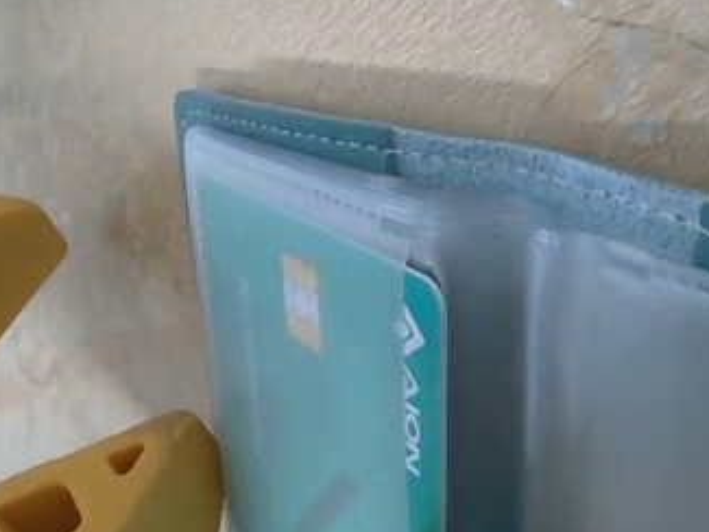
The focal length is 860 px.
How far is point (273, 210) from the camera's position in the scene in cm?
11.3

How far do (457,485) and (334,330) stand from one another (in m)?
0.02

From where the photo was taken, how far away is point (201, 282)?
0.14 m

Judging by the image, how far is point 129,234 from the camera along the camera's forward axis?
0.611 feet

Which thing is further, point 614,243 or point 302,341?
point 302,341

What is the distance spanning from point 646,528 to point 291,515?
0.206 feet

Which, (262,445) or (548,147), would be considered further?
(262,445)

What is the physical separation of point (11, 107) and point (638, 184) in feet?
0.65

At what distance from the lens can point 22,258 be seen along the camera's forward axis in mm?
204

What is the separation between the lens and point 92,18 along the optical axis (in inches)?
6.95

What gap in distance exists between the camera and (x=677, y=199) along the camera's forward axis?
0.235 feet

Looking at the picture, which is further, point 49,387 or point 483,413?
point 49,387

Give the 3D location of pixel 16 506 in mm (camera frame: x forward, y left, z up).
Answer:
(125, 48, -34)

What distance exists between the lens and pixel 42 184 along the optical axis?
0.23m

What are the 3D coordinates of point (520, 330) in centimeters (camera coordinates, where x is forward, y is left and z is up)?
(8.6, -1.7, -0.7)

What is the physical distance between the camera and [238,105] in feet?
0.43

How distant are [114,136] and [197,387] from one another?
0.177ft

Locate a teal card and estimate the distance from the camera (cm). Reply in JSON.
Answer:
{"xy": [313, 404], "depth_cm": 11.3}
